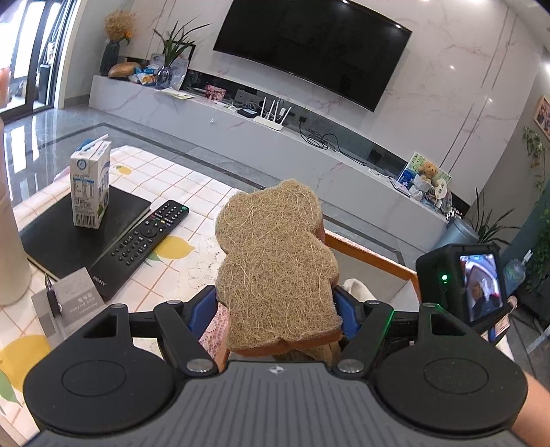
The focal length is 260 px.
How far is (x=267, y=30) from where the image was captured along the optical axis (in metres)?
1.34

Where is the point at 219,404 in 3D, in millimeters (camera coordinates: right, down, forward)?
(-13, 40, 48)

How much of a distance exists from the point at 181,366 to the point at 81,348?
0.03 metres

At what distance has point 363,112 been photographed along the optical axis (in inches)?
63.46

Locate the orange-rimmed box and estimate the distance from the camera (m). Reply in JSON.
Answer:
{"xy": [371, 254], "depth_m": 0.311}

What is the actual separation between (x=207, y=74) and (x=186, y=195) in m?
1.70

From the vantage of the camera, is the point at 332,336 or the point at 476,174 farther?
the point at 476,174

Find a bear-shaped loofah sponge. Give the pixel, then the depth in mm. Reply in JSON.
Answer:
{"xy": [275, 254], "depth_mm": 134}

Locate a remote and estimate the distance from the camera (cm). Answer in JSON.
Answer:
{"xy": [141, 240], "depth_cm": 32.0}

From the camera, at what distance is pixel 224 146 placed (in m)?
1.69

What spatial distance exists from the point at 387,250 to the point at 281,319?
160.1 cm

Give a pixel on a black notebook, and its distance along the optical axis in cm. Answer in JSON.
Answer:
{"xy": [62, 233], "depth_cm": 26.1}

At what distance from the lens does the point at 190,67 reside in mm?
1650

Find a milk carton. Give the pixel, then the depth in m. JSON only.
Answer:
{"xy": [91, 185], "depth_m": 0.257}

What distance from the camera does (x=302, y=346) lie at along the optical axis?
0.371 feet

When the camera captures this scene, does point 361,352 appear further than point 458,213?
No

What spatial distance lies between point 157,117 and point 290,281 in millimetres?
1969

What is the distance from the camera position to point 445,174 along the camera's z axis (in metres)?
1.67

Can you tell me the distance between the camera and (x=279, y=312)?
4.58 inches

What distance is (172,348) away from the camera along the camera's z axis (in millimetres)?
66

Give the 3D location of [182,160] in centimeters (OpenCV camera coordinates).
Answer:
(-58.0, -43.4, 147.5)

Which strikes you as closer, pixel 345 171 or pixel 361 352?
pixel 361 352
